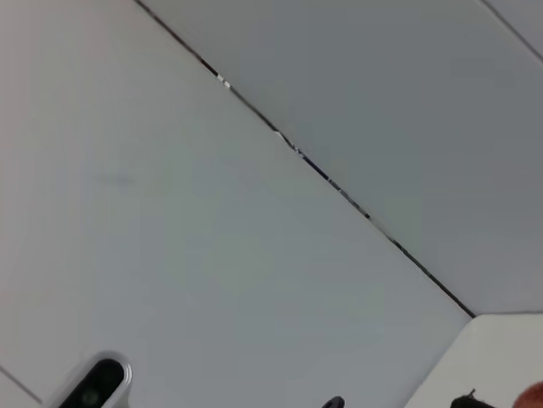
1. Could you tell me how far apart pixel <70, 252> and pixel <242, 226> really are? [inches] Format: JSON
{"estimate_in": 7.7}
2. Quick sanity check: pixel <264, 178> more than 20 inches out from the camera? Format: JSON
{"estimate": true}
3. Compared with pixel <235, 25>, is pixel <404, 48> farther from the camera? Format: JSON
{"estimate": false}
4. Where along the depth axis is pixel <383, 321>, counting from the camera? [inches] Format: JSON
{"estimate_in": 33.2}
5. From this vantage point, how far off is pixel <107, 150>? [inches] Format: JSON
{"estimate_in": 31.5}
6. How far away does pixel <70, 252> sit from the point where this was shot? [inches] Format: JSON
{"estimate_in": 30.6}
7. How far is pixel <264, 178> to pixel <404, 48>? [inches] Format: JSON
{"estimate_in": 12.4}
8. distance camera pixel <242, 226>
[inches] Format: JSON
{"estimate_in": 32.4}
